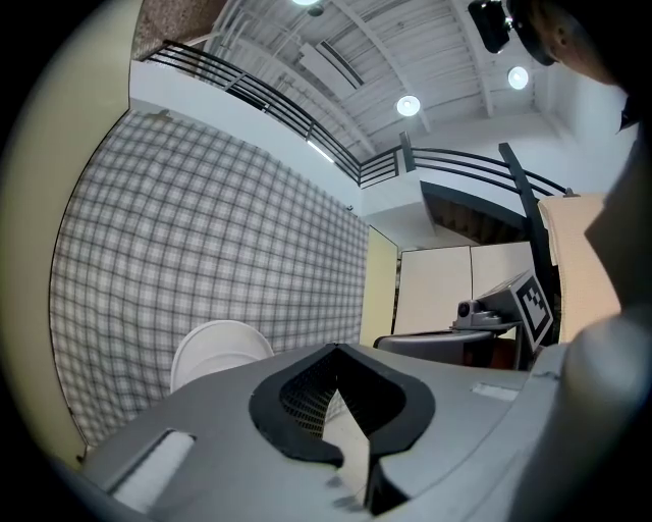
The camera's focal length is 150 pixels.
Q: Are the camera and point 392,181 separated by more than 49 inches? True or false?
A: true
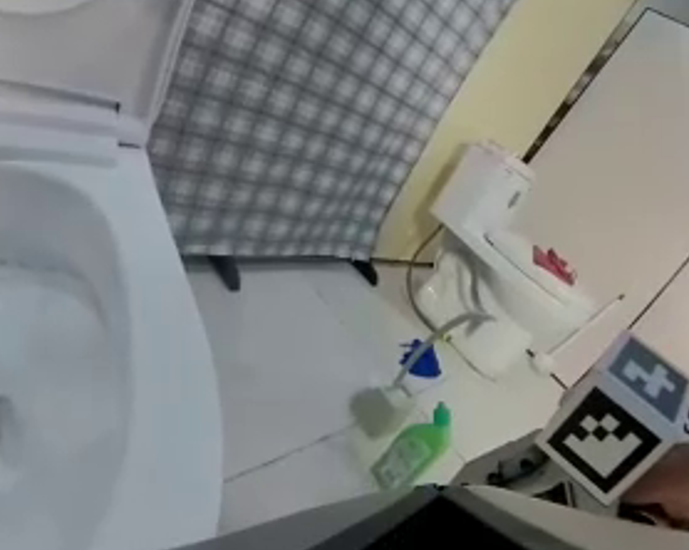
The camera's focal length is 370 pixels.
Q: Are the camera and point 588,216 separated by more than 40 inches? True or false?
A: true
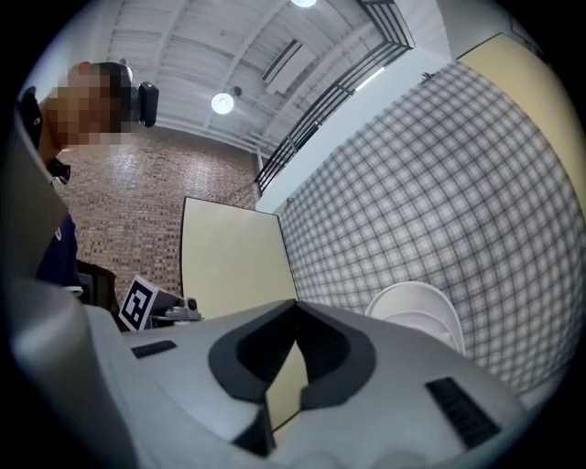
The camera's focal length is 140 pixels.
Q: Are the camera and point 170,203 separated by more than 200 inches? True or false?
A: false
